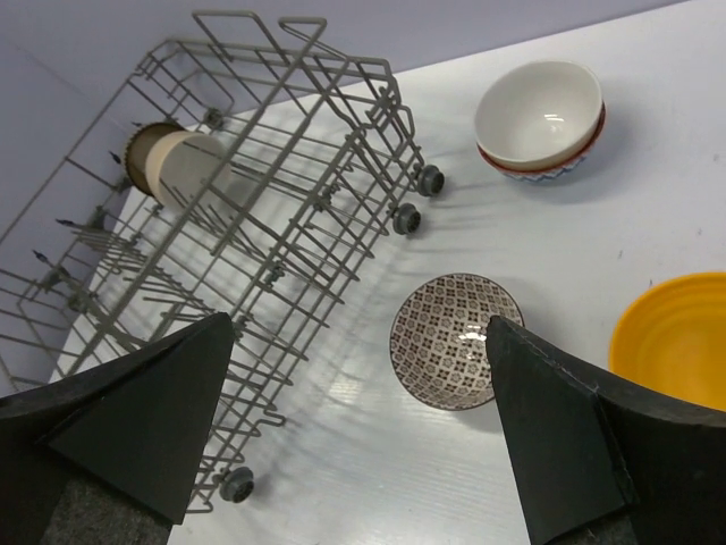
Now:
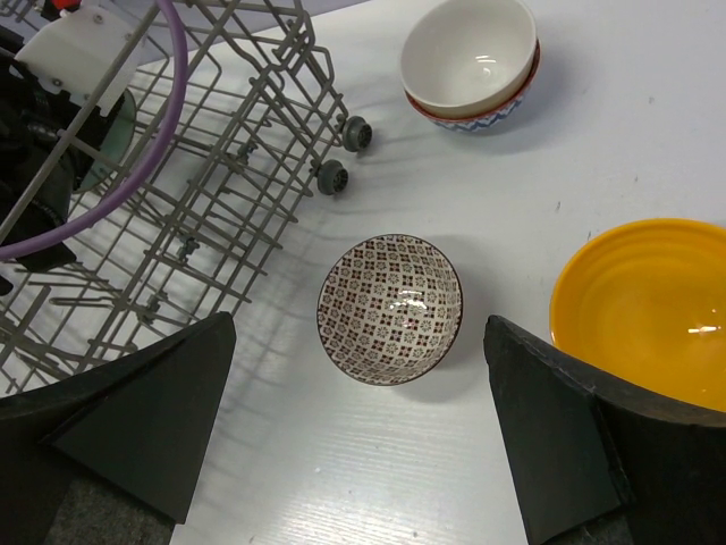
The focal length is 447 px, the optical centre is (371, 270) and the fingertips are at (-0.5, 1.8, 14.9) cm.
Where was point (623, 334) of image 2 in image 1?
[681, 379]
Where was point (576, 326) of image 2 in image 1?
[635, 368]
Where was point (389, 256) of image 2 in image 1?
[457, 292]
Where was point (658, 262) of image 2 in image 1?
[718, 313]
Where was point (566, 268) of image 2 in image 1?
[626, 313]
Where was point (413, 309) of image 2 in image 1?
[477, 343]
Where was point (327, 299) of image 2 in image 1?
[399, 328]
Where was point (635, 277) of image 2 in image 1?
[695, 325]
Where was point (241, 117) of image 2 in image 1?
[335, 165]
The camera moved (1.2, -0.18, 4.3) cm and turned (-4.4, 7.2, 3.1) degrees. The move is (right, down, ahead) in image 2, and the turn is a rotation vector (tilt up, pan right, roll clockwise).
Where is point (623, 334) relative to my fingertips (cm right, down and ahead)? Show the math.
In image 1: (681, 379)
Lens distortion: small, but the shift is too small to rely on once the turn is undone
Estimated depth ≈ 29.4 cm
Right of the camera ≈ 16.7 cm
Down from the camera ≈ 4.3 cm
From the fingertips = (right, down, depth) - fingertips = (16.7, 4.3, 29.4) - (-0.5, 1.8, 14.9) = (17.2, 2.5, 14.5) cm
Between the fingers? no
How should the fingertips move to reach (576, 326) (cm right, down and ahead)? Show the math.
In image 1: (635, 368)
Lens distortion: small, but the shift is too small to rely on once the turn is undone
Estimated depth ≈ 28.1 cm
Right of the camera = (x - centre x) × depth / focal length = (576 - 371) × 28.1 / 447 = 12.9 cm
Down from the camera = (y - centre y) × depth / focal length = (326 - 270) × 28.1 / 447 = 3.5 cm
From the fingertips = (right, down, depth) - fingertips = (12.9, 3.5, 28.1) - (-0.5, 1.8, 14.9) = (13.4, 1.7, 13.2) cm
Between the fingers? no
